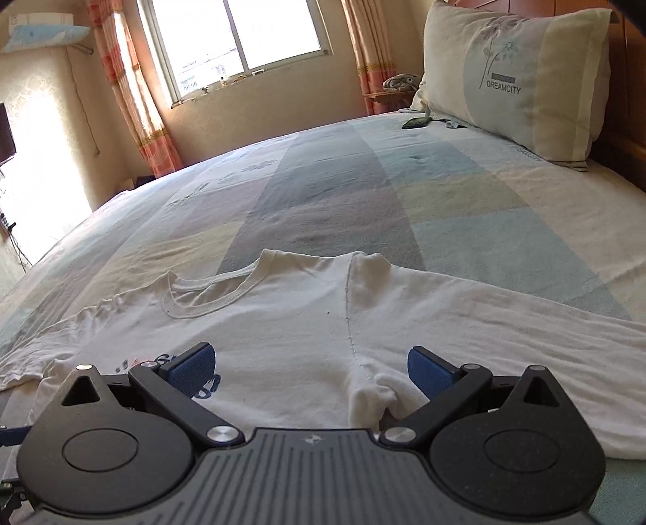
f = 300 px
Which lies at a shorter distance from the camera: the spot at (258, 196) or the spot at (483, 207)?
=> The spot at (483, 207) is the nearer one.
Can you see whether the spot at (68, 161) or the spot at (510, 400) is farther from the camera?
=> Probably the spot at (68, 161).
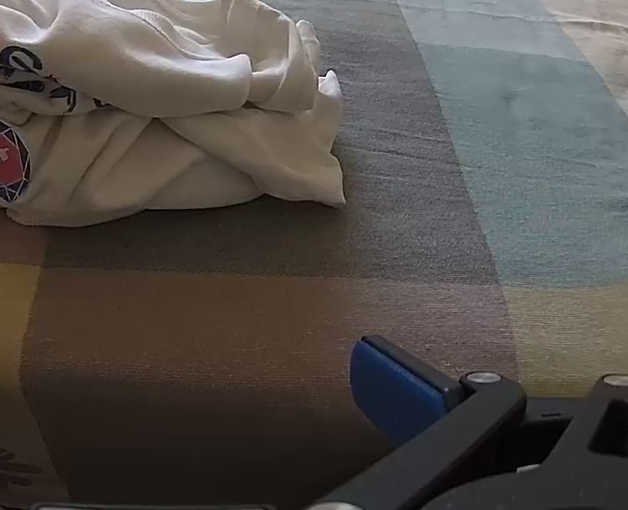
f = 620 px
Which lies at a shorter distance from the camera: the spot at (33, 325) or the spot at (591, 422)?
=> The spot at (591, 422) is the nearer one.
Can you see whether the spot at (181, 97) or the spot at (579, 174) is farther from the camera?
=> Probably the spot at (579, 174).
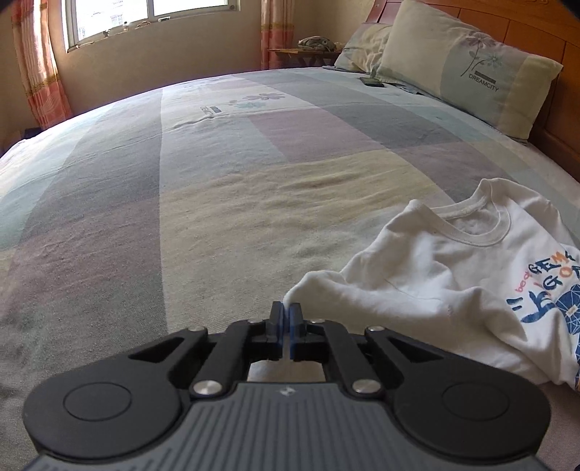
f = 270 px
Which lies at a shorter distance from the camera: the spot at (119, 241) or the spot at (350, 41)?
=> The spot at (119, 241) is the nearer one.
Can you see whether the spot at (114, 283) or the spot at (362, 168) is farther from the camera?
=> Probably the spot at (362, 168).
